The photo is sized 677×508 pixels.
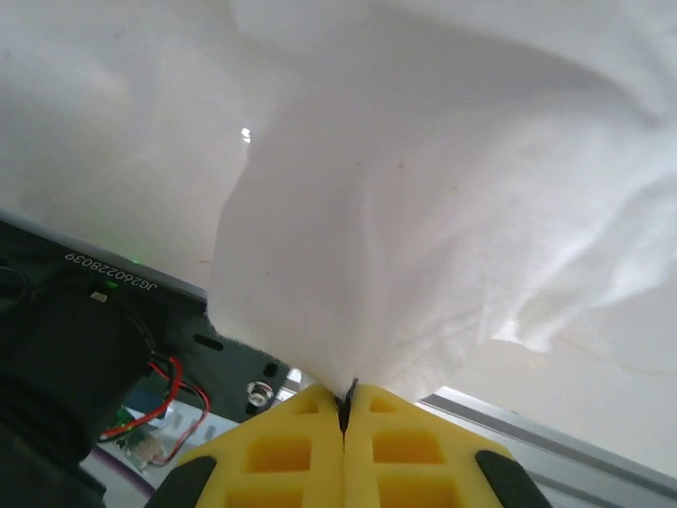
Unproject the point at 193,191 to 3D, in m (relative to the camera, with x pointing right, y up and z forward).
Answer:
(-0.063, 0.027, 0.179)

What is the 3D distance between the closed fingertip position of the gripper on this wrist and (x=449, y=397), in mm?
151

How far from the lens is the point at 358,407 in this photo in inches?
3.09

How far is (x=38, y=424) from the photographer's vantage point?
6.10 inches

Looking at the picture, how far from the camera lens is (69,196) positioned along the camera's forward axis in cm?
18.8

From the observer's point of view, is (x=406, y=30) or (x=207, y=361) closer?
(x=406, y=30)

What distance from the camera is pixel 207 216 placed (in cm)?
18.5

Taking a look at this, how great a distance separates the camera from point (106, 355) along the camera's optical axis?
0.589ft

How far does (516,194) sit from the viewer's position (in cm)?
16.3

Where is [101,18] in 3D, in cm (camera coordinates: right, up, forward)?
(-8.5, 8.4, 14.8)

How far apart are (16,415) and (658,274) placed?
0.26m

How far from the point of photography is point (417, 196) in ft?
0.55

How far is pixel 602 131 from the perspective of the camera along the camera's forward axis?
148mm

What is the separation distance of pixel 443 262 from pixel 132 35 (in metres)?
0.15

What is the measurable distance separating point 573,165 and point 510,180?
0.076ft

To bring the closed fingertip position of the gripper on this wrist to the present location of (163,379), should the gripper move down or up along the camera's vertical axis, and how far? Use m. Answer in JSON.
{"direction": "down", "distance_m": 0.036}

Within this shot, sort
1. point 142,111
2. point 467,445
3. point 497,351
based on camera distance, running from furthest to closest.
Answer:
point 497,351
point 142,111
point 467,445

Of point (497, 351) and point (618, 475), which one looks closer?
point (497, 351)

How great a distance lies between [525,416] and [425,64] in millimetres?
191

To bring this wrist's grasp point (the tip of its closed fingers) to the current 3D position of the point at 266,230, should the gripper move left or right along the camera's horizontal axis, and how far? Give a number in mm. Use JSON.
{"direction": "left", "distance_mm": 34}

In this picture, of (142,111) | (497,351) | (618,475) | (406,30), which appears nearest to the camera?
(406,30)

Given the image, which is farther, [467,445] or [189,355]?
[189,355]

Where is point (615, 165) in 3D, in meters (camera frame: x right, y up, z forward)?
(0.103, 0.033, 0.154)

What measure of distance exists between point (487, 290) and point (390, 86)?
95 millimetres

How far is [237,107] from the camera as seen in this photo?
159 millimetres

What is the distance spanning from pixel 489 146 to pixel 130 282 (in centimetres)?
17.5

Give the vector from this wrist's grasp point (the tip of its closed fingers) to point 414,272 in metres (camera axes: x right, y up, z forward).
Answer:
(0.031, 0.027, 0.088)
